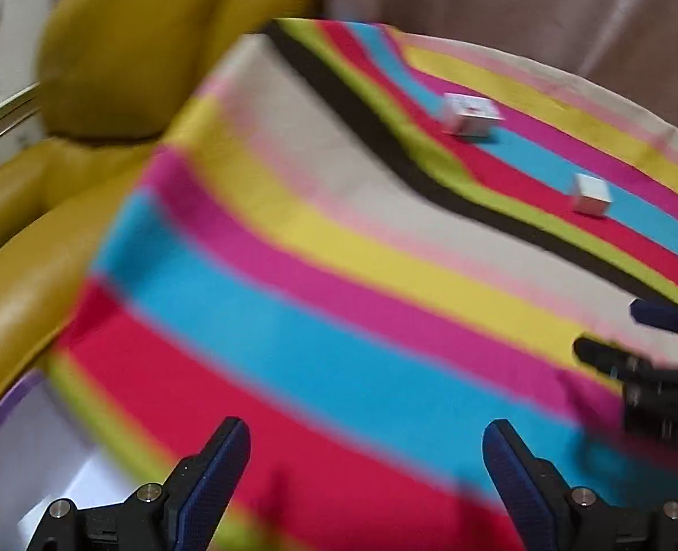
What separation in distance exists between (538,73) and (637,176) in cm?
20.2

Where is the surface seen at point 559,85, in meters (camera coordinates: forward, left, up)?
(0.375, -0.300, 0.285)

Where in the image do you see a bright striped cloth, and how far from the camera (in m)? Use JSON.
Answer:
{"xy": [349, 297], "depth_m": 0.235}

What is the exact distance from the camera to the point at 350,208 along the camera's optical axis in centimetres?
29.7

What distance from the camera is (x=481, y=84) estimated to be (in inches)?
16.71

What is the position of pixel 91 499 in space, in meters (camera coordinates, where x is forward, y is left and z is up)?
(0.129, 0.142, -0.116)

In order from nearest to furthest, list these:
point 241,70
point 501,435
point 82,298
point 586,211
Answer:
point 501,435 < point 82,298 < point 241,70 < point 586,211

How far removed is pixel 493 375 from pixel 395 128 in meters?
0.251

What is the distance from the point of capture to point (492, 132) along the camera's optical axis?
409mm

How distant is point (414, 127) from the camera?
0.347 meters

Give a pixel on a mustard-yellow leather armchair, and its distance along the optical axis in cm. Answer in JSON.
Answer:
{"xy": [103, 103], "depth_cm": 39.0}

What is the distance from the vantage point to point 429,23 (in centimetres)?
43.1

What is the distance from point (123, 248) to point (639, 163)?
59.4 cm

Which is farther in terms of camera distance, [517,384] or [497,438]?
[517,384]

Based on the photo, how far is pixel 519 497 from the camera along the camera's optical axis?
0.236 feet

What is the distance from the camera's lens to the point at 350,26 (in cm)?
34.7

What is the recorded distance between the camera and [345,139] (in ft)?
0.996

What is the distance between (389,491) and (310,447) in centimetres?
4.5

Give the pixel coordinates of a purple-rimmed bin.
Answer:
(0,480)
